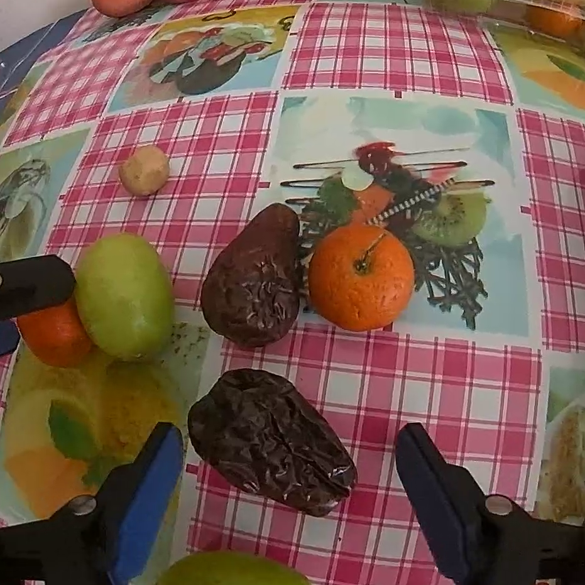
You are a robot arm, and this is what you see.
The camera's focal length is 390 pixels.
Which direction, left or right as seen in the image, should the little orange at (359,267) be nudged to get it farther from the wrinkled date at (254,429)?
right
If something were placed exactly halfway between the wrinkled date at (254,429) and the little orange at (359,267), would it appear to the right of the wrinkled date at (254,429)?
yes
